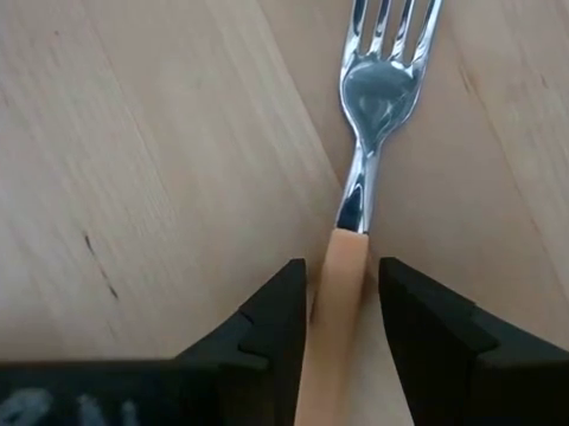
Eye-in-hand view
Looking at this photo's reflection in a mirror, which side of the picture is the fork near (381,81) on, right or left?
Left.
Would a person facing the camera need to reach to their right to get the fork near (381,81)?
No.
